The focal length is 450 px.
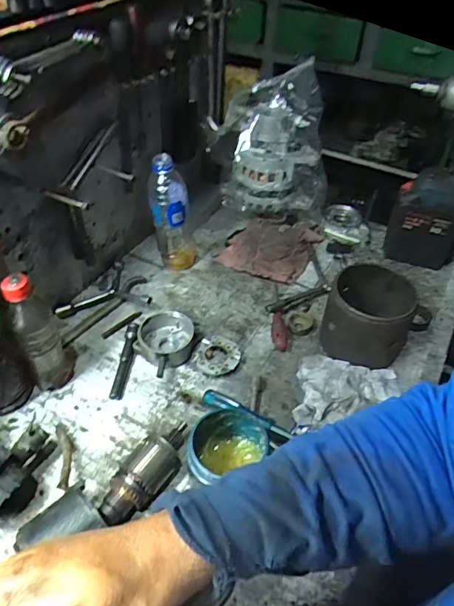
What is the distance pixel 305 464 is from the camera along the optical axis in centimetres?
31.6

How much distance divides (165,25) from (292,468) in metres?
0.66

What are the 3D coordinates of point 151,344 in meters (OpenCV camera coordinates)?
(-0.117, 0.065, 0.705)

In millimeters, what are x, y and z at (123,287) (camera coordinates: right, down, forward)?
(-175, -27, 767)

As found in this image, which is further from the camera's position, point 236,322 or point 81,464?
point 236,322

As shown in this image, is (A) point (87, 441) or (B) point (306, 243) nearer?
(A) point (87, 441)

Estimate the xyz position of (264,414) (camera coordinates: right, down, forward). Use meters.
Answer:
(0.053, 0.156, 0.638)

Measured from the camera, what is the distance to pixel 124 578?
0.761 feet

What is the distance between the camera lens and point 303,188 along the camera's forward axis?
88.4 cm

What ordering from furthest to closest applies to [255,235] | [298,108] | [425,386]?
1. [255,235]
2. [298,108]
3. [425,386]

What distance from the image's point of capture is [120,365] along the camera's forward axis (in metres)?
0.66

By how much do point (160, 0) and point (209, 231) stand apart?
1.310 feet

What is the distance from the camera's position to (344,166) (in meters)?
1.58

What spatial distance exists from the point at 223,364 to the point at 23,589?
0.47 meters

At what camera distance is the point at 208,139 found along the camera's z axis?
910 millimetres

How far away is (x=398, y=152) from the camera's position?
1587mm

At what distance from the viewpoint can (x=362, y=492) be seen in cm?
30.6

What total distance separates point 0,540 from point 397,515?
1.443 feet

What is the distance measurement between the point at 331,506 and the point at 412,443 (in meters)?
0.08

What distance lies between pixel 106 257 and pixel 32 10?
0.39 meters

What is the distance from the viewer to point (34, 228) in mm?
650

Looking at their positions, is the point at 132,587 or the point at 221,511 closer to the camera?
the point at 132,587

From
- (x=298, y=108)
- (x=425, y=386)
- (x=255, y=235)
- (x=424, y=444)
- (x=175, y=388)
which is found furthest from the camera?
(x=255, y=235)
